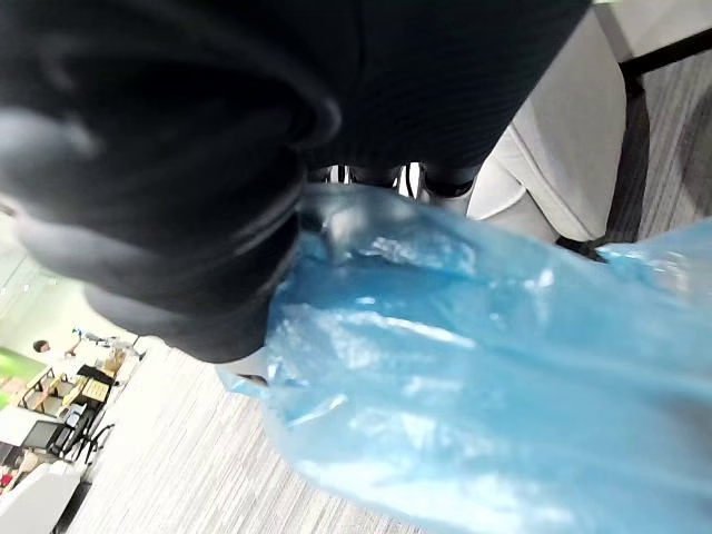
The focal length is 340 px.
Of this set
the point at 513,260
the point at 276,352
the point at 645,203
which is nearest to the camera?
the point at 276,352

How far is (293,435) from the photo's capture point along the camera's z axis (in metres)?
0.095

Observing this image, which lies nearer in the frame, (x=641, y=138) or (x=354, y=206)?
(x=354, y=206)

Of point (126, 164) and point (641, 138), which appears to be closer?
point (126, 164)

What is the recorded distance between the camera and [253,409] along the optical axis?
3.568ft

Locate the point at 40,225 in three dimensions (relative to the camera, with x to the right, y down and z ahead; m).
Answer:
(-0.041, -0.008, 0.044)

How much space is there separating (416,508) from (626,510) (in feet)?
0.202

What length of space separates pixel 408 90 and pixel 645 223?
2.608 ft

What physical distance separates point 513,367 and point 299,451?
71mm

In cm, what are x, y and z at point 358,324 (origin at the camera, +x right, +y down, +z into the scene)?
(0.4, 1.3, 9.9)

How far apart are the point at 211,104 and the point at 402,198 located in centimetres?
8.4

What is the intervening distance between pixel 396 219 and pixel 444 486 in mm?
87

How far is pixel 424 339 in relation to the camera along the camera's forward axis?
101 mm

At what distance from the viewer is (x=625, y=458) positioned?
0.329 ft

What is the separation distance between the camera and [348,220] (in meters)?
0.115

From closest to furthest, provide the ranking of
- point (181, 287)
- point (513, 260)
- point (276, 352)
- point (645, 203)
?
point (181, 287) < point (276, 352) < point (513, 260) < point (645, 203)

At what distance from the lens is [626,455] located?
10.1cm

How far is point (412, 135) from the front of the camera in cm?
6.5

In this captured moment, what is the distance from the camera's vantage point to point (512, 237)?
0.417 feet

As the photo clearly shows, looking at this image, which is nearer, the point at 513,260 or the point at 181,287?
the point at 181,287

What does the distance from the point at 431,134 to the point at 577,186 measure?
0.585m

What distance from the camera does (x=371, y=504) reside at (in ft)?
0.288

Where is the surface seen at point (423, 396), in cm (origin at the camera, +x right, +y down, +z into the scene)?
(2.2, 3.3, 9.4)
